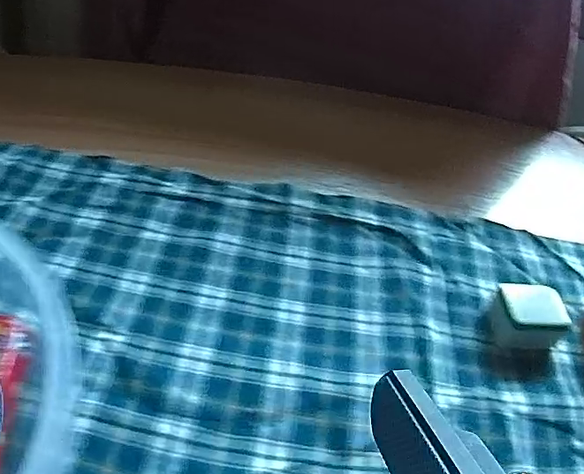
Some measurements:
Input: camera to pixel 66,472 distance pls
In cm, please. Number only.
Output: 17.3
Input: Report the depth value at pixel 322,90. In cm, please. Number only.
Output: 46.3
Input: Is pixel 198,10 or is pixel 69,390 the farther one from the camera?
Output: pixel 198,10
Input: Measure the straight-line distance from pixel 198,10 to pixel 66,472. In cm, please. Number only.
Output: 46.6
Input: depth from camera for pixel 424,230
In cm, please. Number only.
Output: 32.3
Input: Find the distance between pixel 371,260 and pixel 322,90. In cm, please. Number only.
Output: 21.9
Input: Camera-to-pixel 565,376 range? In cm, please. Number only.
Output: 25.5
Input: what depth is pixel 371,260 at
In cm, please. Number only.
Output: 29.5
